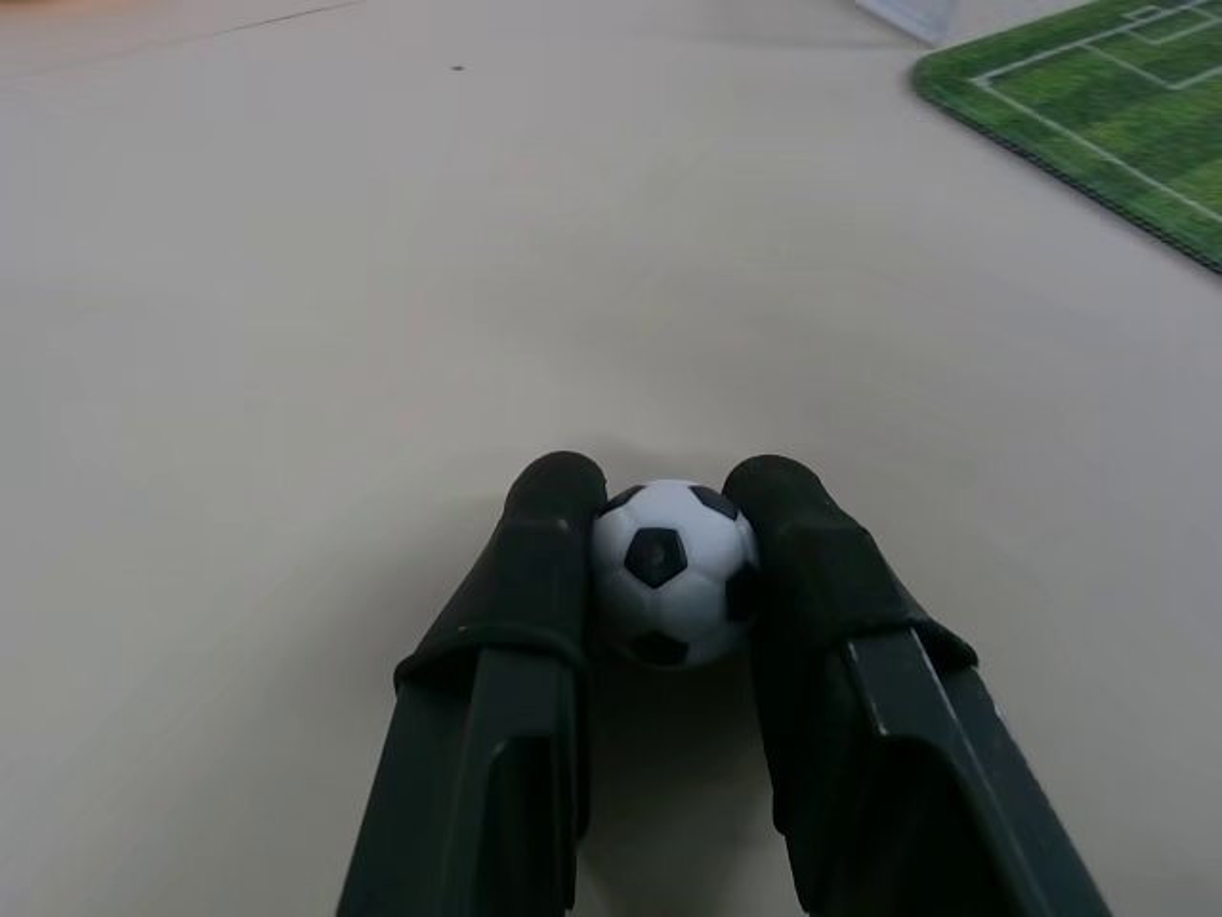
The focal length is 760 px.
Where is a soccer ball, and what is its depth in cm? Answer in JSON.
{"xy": [667, 568], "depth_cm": 7.6}
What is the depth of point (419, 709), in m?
0.059
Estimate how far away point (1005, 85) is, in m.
0.190
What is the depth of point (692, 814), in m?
0.074
